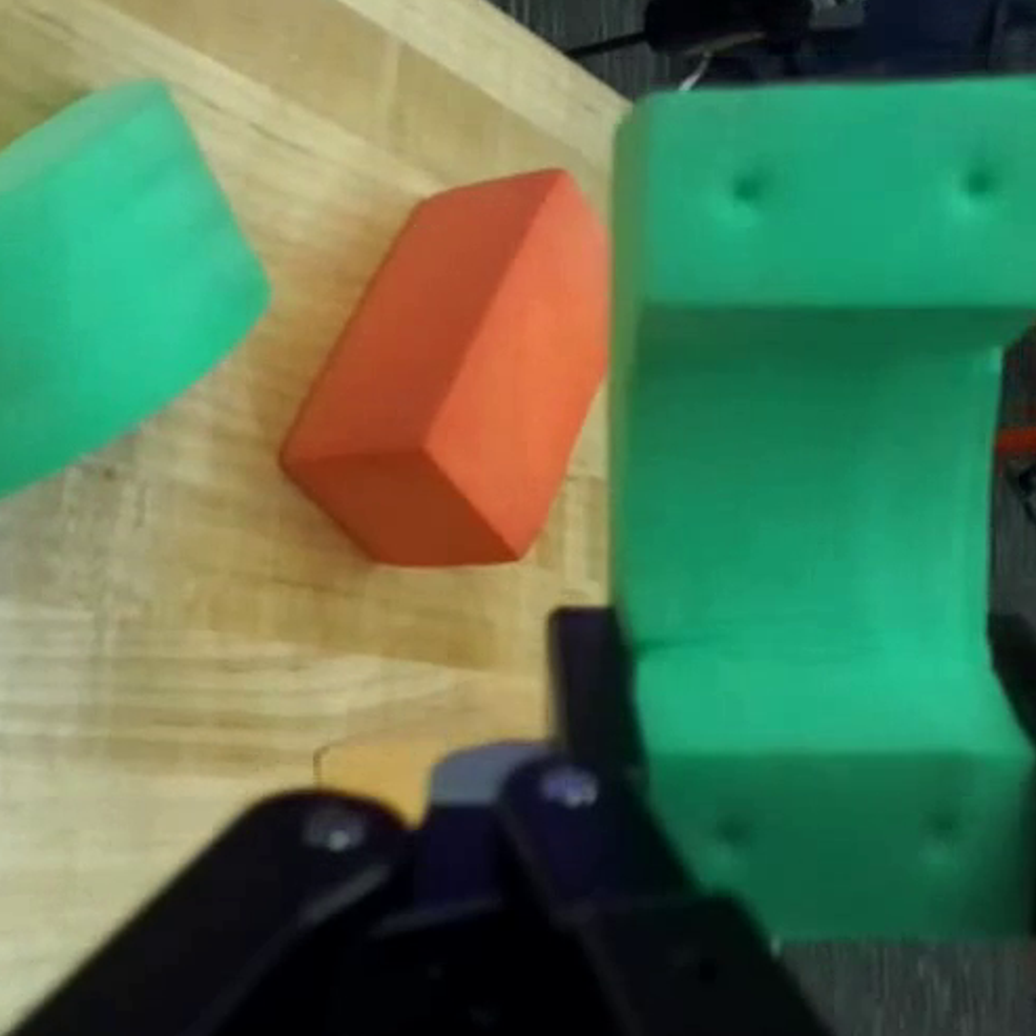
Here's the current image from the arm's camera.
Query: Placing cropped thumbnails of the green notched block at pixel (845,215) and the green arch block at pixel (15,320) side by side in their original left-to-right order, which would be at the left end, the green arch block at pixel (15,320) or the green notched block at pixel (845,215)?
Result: The green arch block
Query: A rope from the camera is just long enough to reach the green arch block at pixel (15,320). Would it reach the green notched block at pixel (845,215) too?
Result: Yes
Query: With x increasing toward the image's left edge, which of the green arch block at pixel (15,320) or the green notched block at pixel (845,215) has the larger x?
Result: The green arch block
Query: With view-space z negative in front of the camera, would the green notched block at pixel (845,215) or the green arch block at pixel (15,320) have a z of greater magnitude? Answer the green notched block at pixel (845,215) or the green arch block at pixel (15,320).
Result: The green arch block
